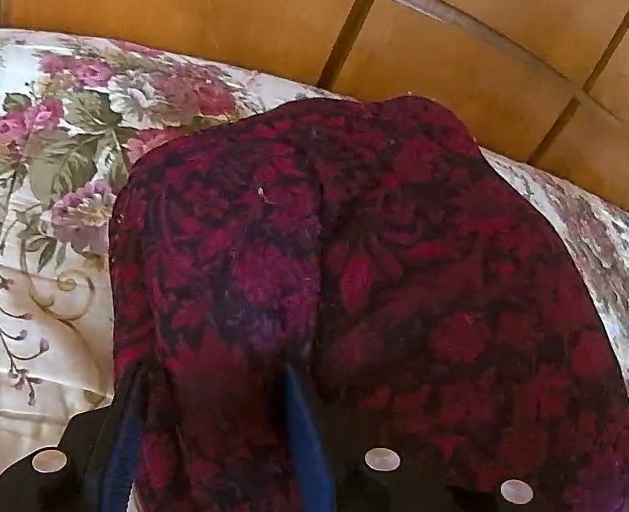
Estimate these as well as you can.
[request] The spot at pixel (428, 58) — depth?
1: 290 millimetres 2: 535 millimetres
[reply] 2
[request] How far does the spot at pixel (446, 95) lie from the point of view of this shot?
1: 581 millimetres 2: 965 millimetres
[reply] 1
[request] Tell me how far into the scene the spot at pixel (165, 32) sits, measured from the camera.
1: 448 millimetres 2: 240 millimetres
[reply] 1
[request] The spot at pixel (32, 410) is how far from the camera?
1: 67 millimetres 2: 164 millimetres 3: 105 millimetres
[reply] 2
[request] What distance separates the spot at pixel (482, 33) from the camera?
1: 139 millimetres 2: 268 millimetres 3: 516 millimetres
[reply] 3
